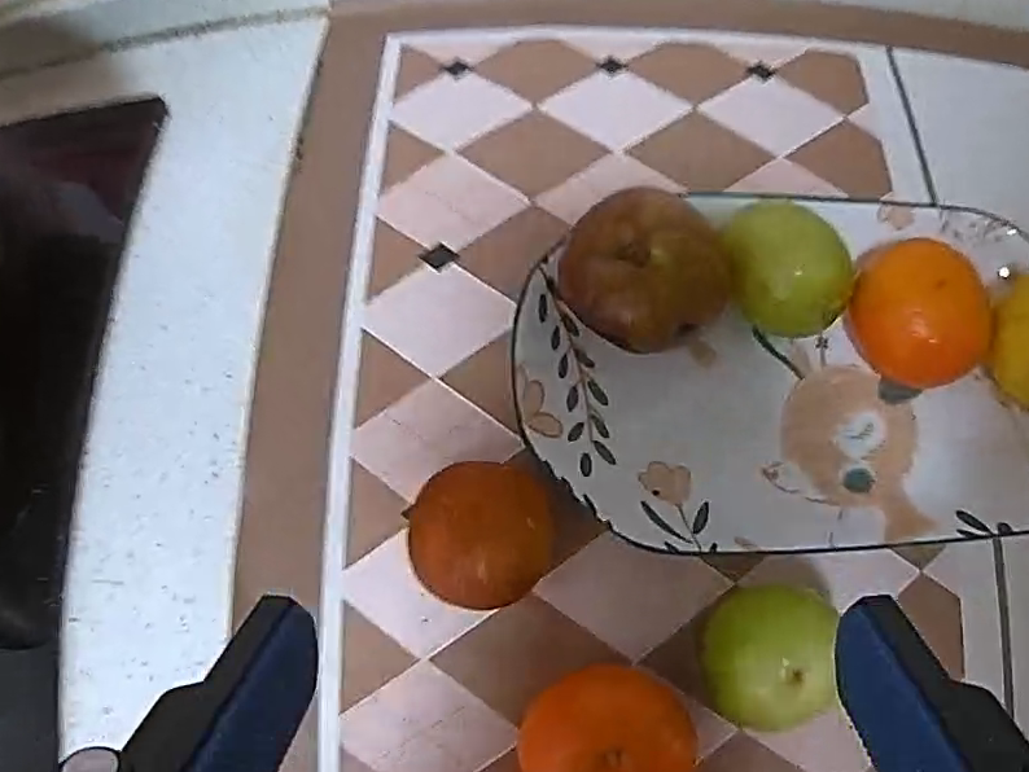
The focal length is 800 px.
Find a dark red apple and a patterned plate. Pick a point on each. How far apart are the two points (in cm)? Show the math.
Dark red apple: at (642, 264), depth ~ 28.6 cm
Patterned plate: at (800, 451), depth ~ 32.5 cm
Difference in the image plane ~ 10.0 cm
Depth difference = 32.5 - 28.6 = 3.9 cm
Distance = sqrt(difference in the image plane**2 + depth difference**2) = sqrt(10.0**2 + 3.9**2) = 10.7 cm
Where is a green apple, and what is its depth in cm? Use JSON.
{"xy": [771, 632], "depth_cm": 25.3}
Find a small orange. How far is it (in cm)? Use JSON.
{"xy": [915, 311], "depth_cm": 29.8}
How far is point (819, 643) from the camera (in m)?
0.249
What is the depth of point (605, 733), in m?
0.249
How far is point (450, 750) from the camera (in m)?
0.289
